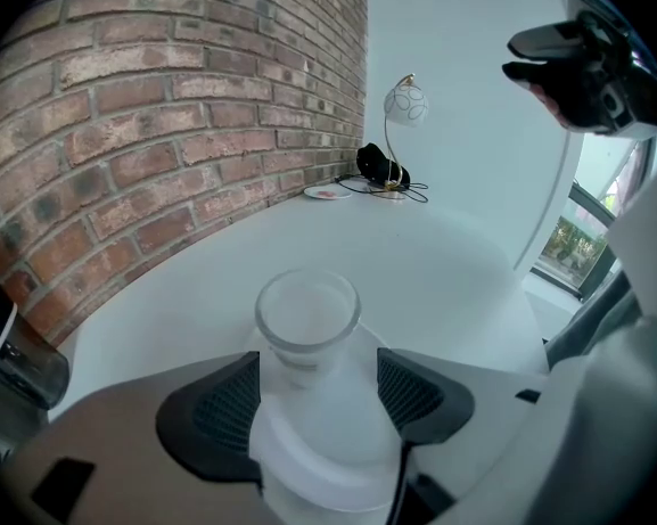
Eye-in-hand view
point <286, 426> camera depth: 0.09 meters
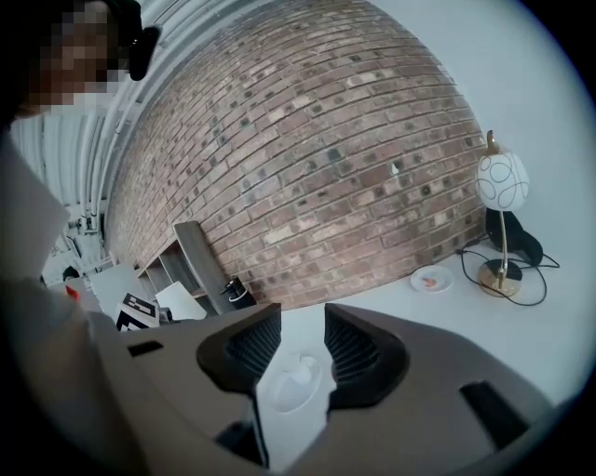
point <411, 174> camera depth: 0.39 meters
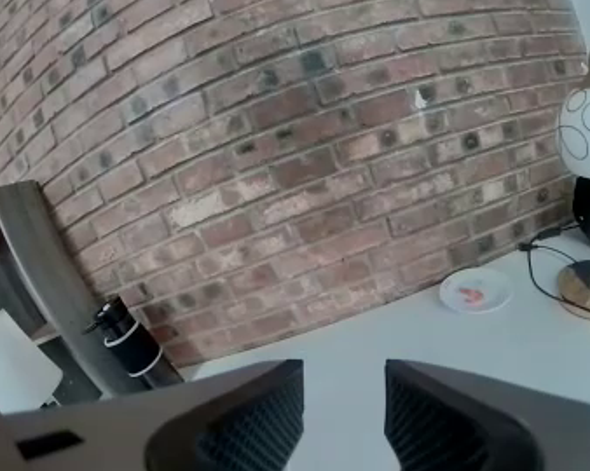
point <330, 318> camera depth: 0.58 meters
